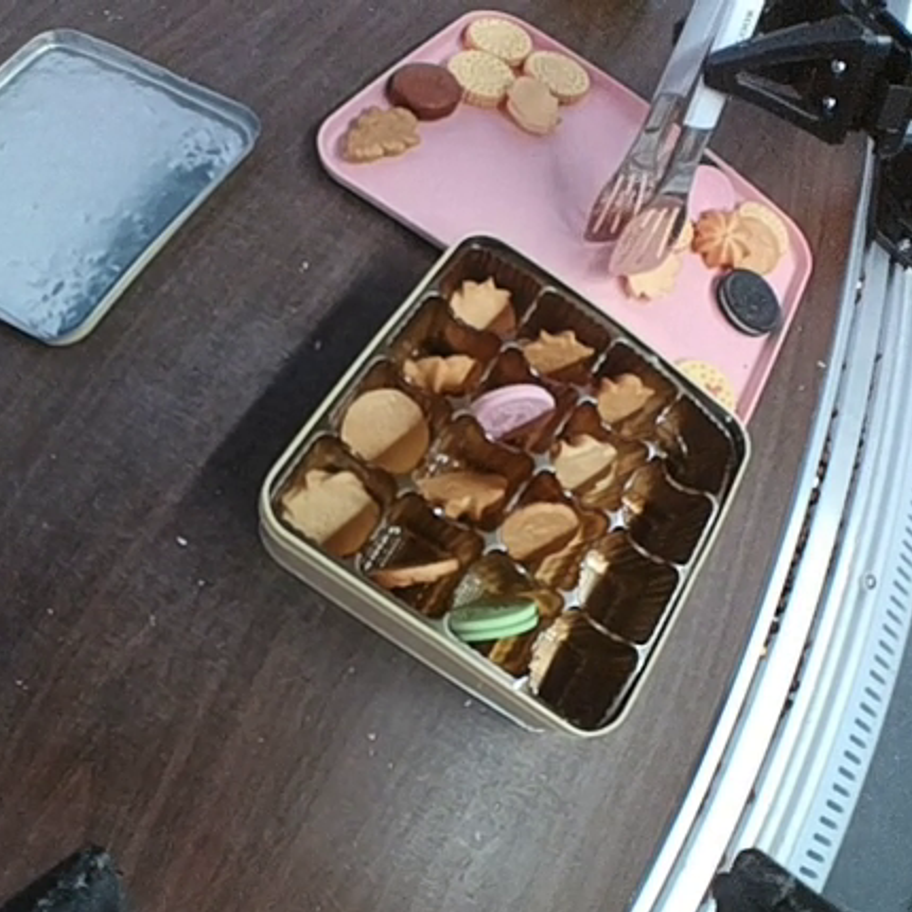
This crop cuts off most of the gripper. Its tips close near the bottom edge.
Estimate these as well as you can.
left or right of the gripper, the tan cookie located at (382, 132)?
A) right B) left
B) left

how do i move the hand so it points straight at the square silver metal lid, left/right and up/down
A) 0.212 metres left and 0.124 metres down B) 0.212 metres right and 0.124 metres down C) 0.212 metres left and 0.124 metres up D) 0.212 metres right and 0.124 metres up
C) 0.212 metres left and 0.124 metres up

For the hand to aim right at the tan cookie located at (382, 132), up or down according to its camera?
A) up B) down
A) up

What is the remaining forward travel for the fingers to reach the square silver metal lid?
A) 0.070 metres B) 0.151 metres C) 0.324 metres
C) 0.324 metres

